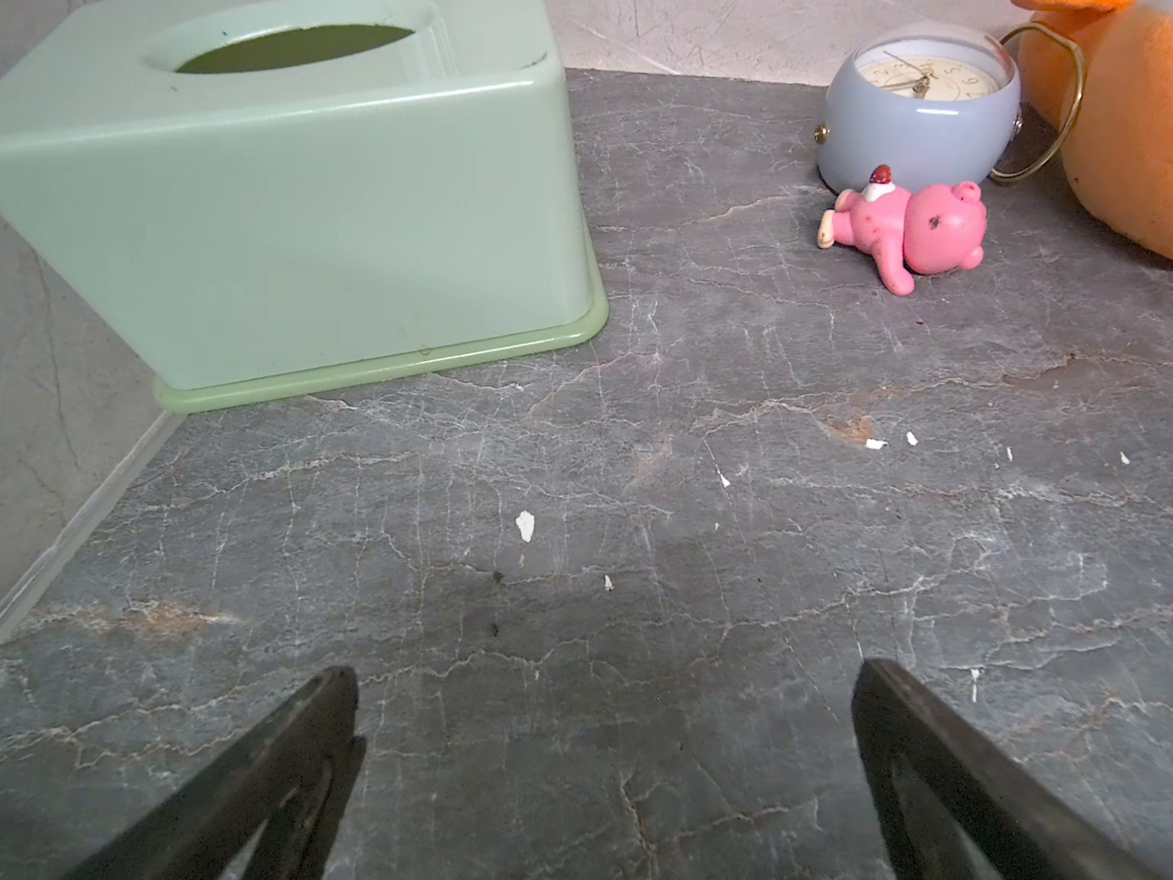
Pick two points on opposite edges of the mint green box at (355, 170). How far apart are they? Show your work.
Physical size ≈ 17.2 cm
Opposite edges: (16, 231), (572, 132)
Size in the image = √((572 − 16)² + (231 − 132)²) = 565 px
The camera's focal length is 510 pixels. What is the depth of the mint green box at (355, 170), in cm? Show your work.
Distance = focal length × physical size / size in the image = 510 × 17.2 / 565 = 15.5 cm
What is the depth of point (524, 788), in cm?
13.4
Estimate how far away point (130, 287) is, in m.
0.174
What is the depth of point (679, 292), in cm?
23.8
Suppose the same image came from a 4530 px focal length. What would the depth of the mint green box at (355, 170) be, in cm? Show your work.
Distance = focal length × physical size / size in the image = 4530 × 17.2 / 565 = 137.9 cm
